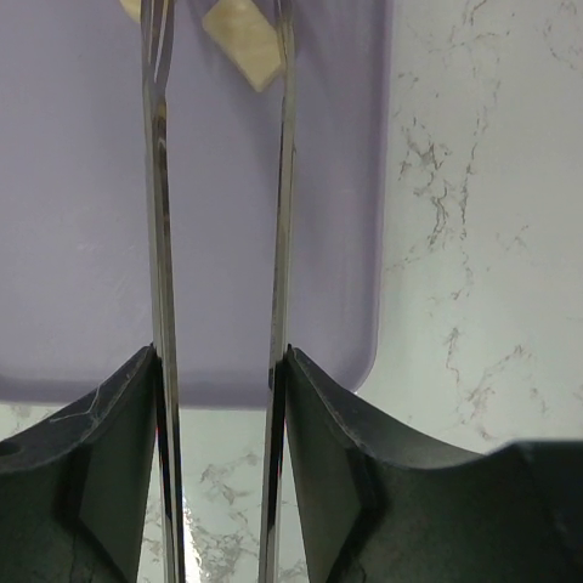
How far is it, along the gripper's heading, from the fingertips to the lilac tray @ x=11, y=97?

12.5cm

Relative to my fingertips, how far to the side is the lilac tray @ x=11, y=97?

9.4cm left

